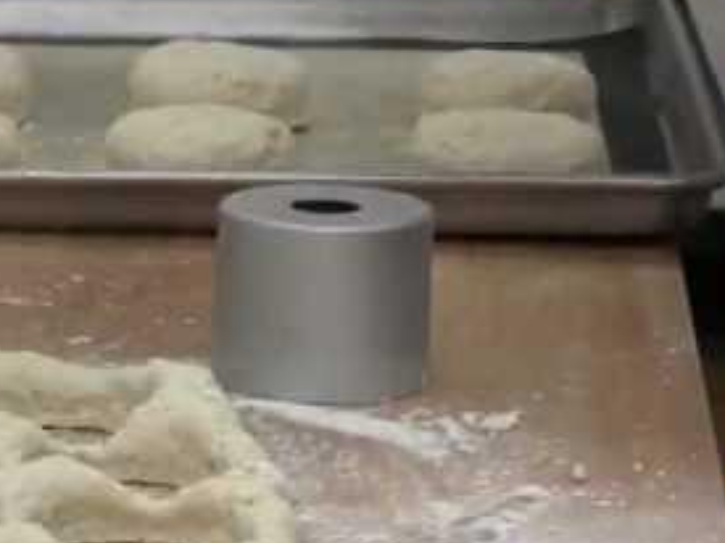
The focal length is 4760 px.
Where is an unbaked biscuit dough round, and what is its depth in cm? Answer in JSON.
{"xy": [507, 143], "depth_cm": 191.0}
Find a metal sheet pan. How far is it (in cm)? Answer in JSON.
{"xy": [67, 117], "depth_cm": 202.4}
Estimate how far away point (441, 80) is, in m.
2.002
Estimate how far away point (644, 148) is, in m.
1.967
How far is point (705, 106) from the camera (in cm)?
191.2
